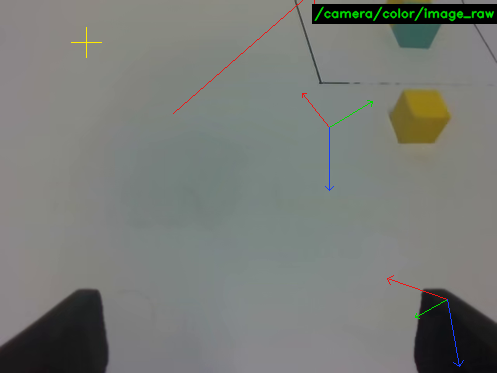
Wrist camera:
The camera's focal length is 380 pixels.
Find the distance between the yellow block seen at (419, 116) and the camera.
30.7 centimeters from the camera.

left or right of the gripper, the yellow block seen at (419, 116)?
Confirmed: right.

